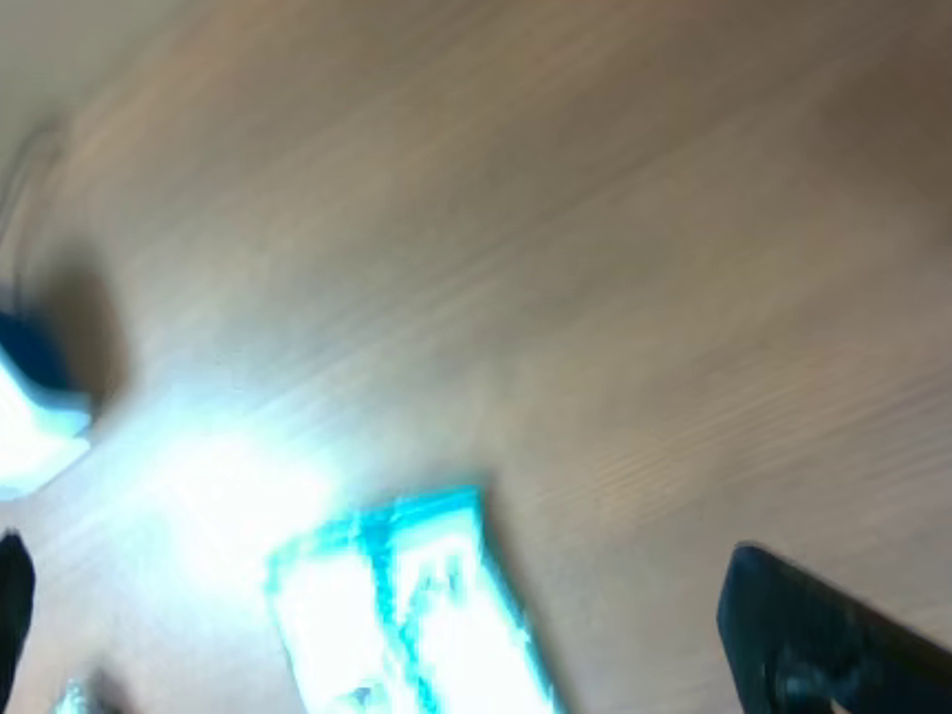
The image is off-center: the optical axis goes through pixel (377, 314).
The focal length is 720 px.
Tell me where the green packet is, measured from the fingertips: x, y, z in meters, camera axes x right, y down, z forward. (0.010, 0.124, 0.296)
